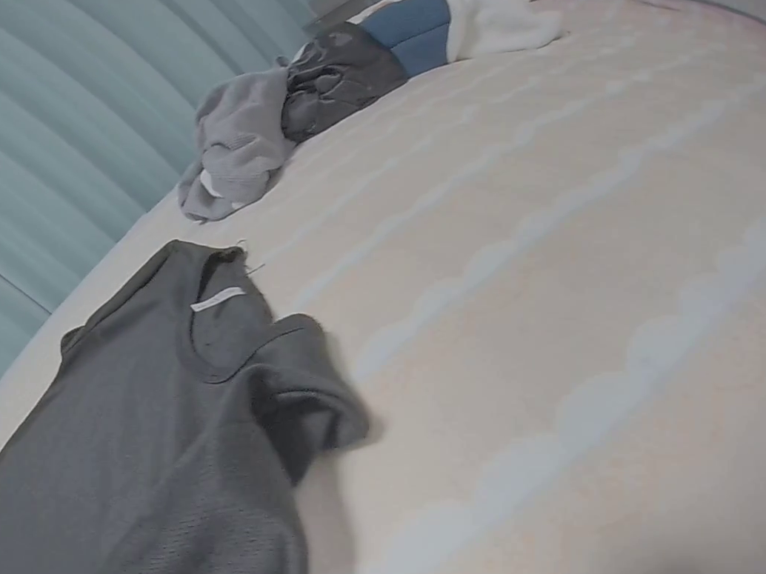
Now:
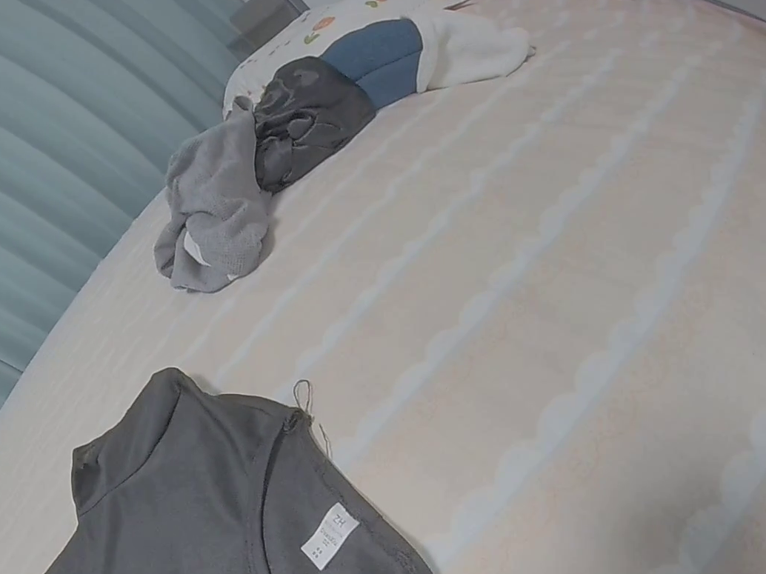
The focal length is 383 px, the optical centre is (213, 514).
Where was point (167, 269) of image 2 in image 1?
[184, 203]
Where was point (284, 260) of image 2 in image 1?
[284, 188]
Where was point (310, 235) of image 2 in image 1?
[311, 167]
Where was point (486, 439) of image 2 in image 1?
[411, 284]
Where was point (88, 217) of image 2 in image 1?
[138, 170]
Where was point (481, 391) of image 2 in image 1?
[416, 250]
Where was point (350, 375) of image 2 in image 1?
[303, 257]
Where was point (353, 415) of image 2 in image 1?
[295, 286]
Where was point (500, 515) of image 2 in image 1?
[411, 341]
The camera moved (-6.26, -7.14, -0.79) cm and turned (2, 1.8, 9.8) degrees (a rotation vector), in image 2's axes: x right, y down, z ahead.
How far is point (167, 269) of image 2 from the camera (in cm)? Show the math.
In image 1: (184, 203)
Lens distortion: too large to triangulate
Estimated depth ≈ 48.1 cm
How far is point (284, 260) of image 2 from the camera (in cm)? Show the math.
In image 1: (284, 188)
Lens distortion: too large to triangulate
Estimated depth ≈ 31.6 cm
